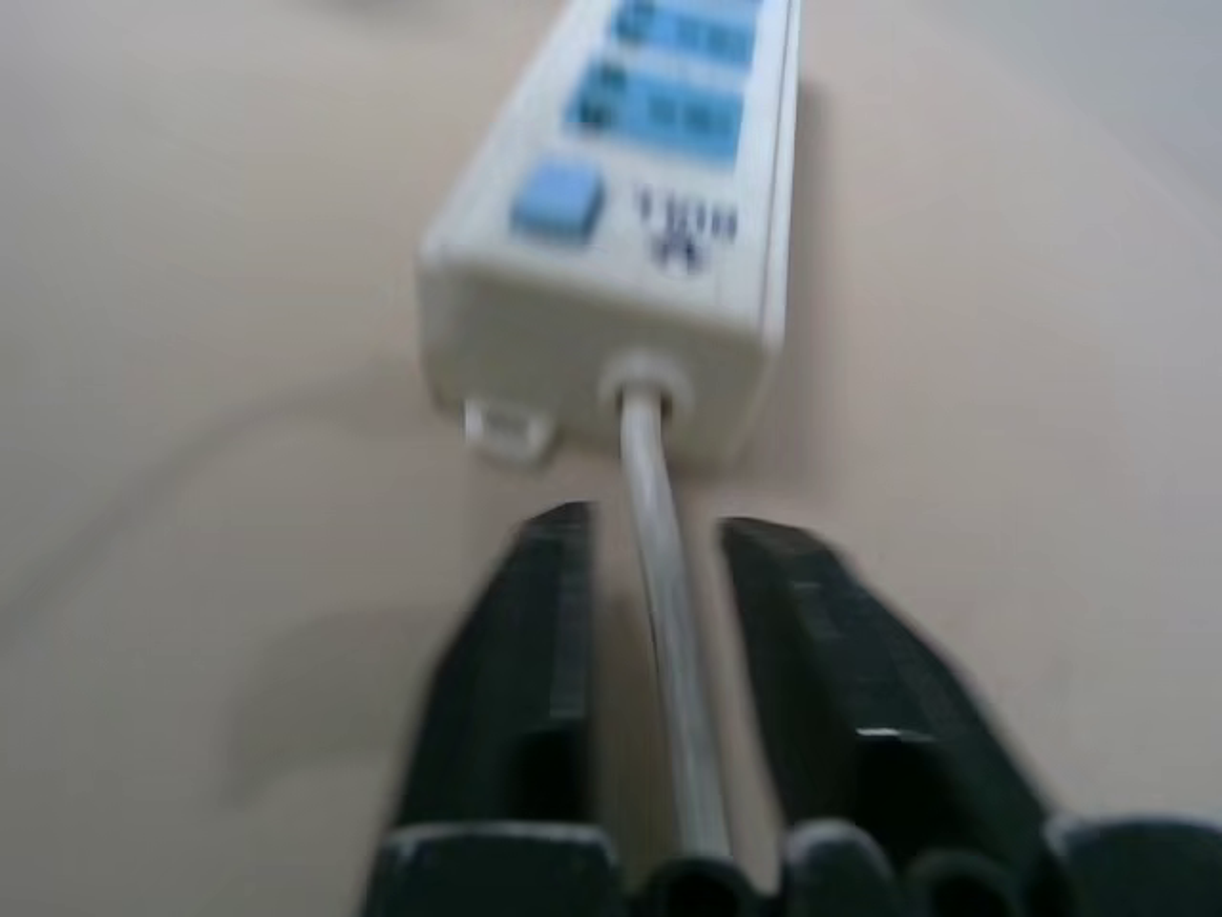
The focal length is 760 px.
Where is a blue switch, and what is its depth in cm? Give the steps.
Pixel: (558, 201)
Endpoints: (518, 193), (601, 206)
Apparent size = √((601 - 518)² + (206 - 193)²) = 84 px
Real size ≈ 1.3 cm
Distance = focal length · real size / apparent size = 760 · 1.3 / 84 = 11.8 cm
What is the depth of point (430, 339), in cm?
11.5
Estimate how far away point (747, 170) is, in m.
0.130
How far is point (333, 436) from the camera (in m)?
0.134
